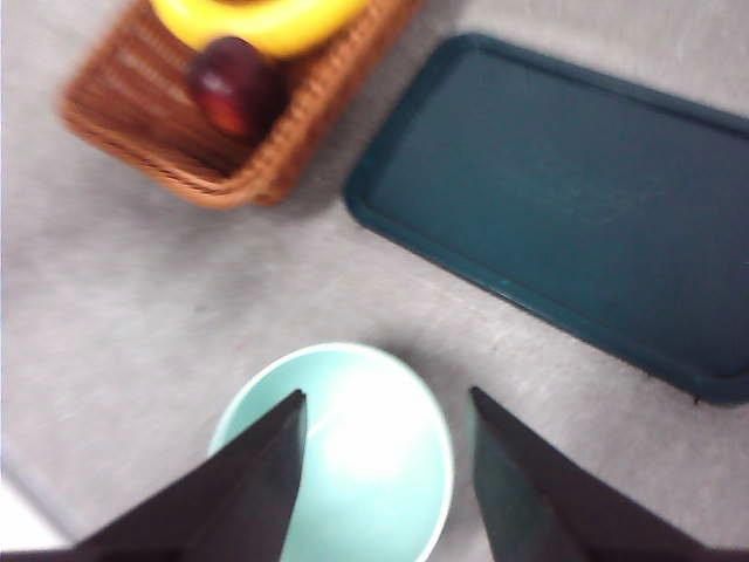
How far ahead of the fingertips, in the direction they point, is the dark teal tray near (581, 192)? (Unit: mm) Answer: 212 millimeters more.
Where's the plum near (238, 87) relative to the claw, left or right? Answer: Should be left.
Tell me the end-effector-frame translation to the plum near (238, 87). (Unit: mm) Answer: Go 94 millimeters left, 64 millimeters up and 260 millimeters forward.
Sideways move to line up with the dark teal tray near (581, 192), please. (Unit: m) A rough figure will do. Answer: 0.12 meters right, more or less.
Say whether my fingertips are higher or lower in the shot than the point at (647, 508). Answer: In the shot, the fingertips appear higher than the point at (647, 508).
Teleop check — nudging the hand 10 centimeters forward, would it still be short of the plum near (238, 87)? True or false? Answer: True
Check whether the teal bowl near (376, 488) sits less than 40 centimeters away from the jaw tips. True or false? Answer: True
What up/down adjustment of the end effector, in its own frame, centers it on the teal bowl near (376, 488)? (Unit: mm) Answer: Move the gripper 141 millimeters down.
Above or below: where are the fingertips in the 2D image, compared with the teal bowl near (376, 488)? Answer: The fingertips appear above the teal bowl near (376, 488) in the 2D image.
